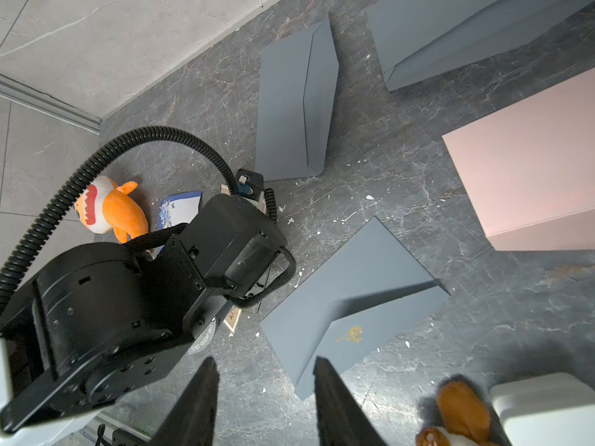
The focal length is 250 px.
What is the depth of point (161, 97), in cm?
57.3
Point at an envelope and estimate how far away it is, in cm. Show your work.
Location: (300, 66)
Endpoints: (292, 178), (301, 31)
Size in pixels = √((301 − 292)² + (178 − 31)²) = 147 px
True size ≈ 21.6 cm
Depth = focal length × true size ÷ size in pixels = 250 × 21.6 ÷ 147 = 36.7 cm
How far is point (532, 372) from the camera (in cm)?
22.8
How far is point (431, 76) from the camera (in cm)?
28.9
